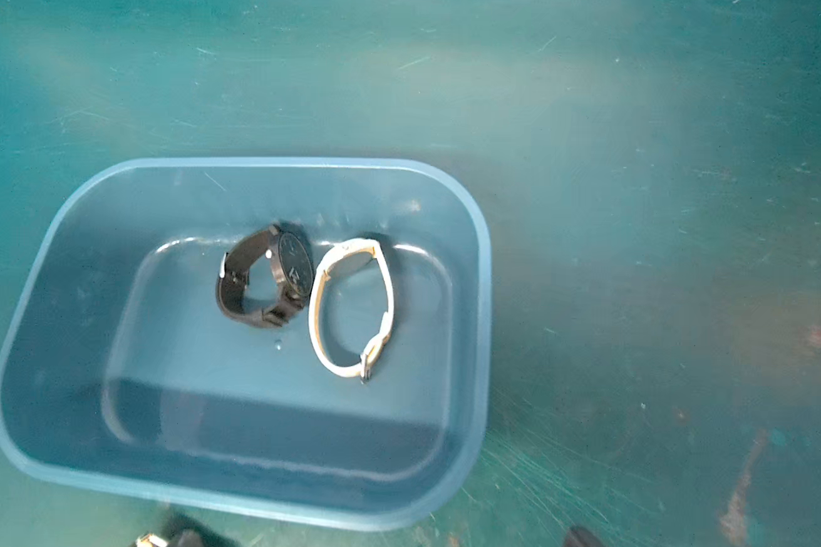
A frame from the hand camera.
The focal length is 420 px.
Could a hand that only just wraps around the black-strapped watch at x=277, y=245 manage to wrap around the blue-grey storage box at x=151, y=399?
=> No.
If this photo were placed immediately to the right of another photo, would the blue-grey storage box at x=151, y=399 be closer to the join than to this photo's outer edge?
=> Yes.
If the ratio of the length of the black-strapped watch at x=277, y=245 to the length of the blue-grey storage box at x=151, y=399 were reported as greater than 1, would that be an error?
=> Yes.
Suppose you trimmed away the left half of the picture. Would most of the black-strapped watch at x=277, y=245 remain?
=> No.
